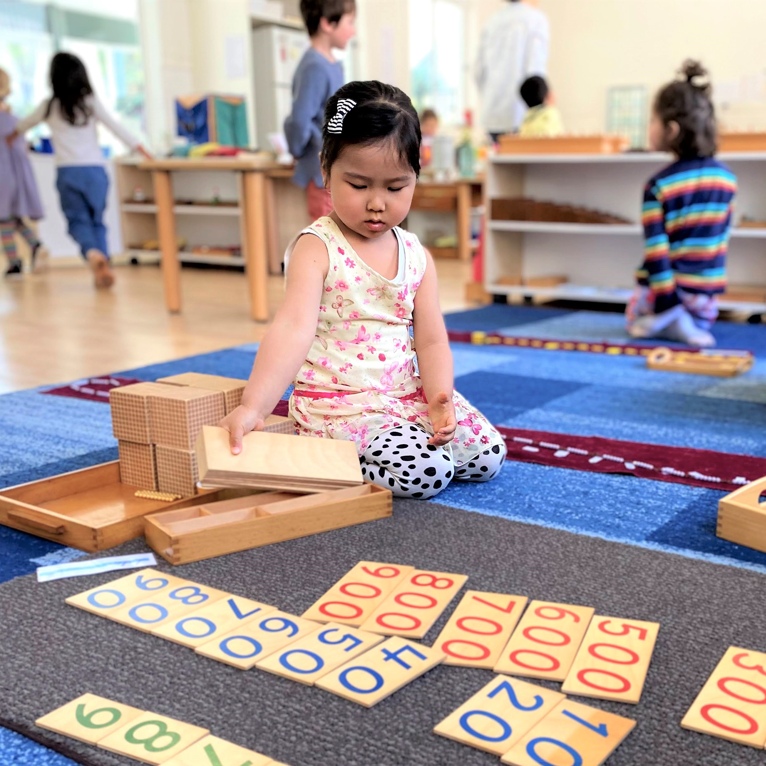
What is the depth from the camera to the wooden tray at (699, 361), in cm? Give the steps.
Opposite edges: (646, 359), (752, 364)
Physical size across the view ≈ 32.8 cm
Size in the image = √((752 - 646)² + (364 - 359)²) = 106 px
Focal length ≈ 860 px
Distance = focal length × physical size / size in the image = 860 × 32.8 / 106 = 266.1 cm
